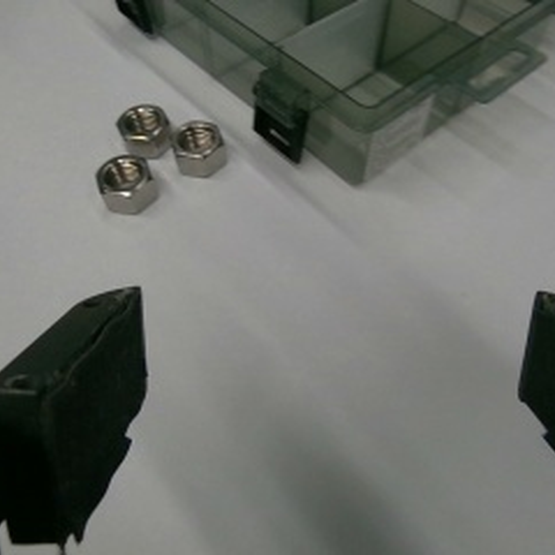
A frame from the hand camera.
grip width for the small silver hexagonal steel nut seen at column 126, row 181 (cm): 2.0
the small silver hexagonal steel nut seen at column 126, row 181 depth (cm): 20.6
